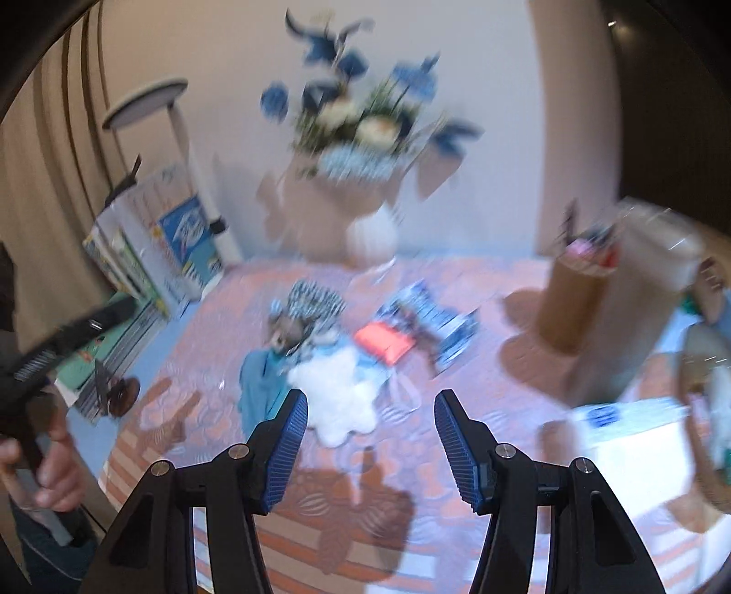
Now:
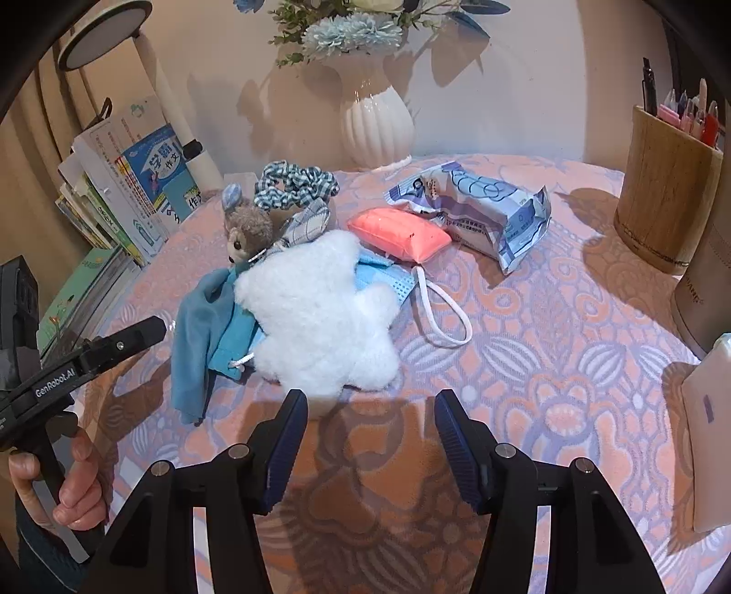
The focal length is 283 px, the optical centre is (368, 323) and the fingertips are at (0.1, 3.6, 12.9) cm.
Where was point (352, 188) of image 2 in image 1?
[349, 289]
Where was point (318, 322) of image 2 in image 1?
[338, 399]
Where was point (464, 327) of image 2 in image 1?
[414, 401]
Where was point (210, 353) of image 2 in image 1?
[267, 412]
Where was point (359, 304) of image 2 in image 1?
[358, 390]
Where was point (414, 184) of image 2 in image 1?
[393, 304]
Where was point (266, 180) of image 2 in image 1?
[296, 294]
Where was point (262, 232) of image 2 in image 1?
[298, 335]
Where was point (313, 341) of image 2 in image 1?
[335, 409]
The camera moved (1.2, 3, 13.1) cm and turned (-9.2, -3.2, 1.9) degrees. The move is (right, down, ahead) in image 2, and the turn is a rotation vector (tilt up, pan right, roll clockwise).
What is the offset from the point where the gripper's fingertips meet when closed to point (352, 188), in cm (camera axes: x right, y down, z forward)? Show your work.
In image 1: (349, 289)
Lens distortion: too large to triangulate
Estimated depth ≈ 29.3 cm
Right of the camera ≈ -1.8 cm
Down from the camera ≈ -15.1 cm
Offset = (right, down, depth) - fingertips = (-1.8, -15.1, 29.3) - (0.1, 3.6, 12.9) = (-1.9, -18.7, 16.4) cm
Between the fingers? no
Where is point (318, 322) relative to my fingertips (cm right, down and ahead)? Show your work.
In image 1: (338, 399)
Lens distortion: small
Corrected for the turn = (338, 399) rotated by (9.2, 3.2, -1.9) degrees = (356, 352)
Parallax in x = 356 - 318 = 38 px
Pixels from centre = 356 - 368 = -12 px
Depth = (focal length * move right - pixels from centre * move ahead) / parallax = (283 * 1.2 - (-12) * 13.1) / 38 = (339.6 - (-157.2)) / 38 = 496.8 / 38 = 13.1 cm
Right of the camera = (x - centre x) * depth / focal length = (318 - 368) * 13.1 / 283 = -2.3 cm
Down from the camera = (y - centre y) * depth / focal length = (322 - 323) * 13.1 / 283 = 0.0 cm
Offset = (right, down, depth) - fingertips = (-2.3, 0.0, 13.1) - (0.1, 3.6, 12.9) = (-2.4, -3.6, 0.2) cm
Between the fingers? no
